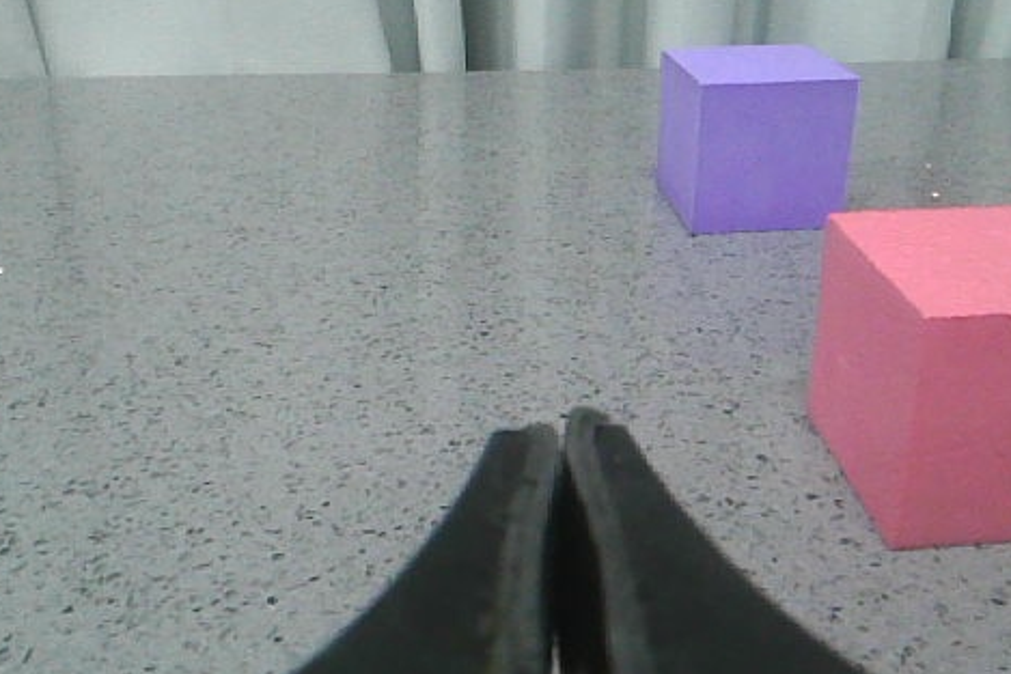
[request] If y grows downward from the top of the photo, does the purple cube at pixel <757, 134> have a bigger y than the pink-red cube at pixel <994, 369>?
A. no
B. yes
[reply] A. no
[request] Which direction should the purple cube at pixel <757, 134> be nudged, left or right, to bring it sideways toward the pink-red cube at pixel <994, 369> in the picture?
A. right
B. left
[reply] A. right
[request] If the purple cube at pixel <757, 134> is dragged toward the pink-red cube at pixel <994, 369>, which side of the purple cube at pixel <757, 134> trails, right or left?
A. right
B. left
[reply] B. left
